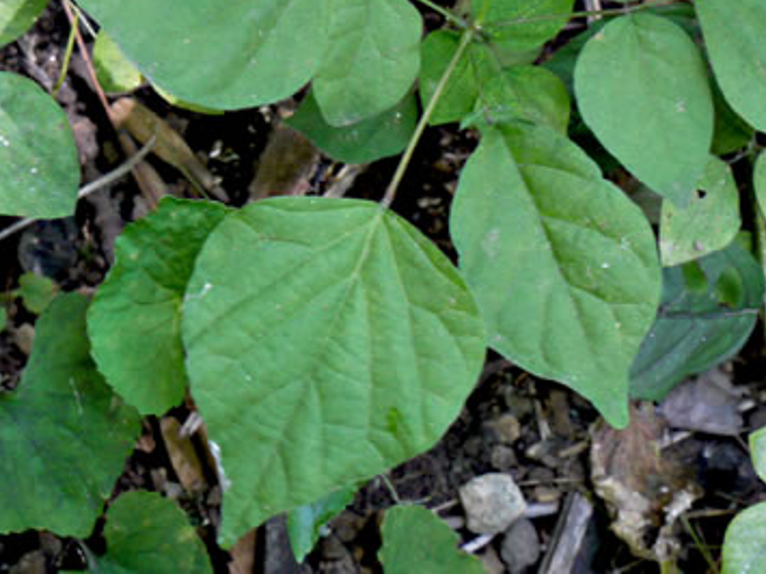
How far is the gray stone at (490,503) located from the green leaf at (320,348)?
About 4.0 inches.
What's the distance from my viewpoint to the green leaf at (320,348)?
About 11.9 inches.
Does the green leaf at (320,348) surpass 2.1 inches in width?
Yes.
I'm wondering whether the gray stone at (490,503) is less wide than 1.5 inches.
Yes.
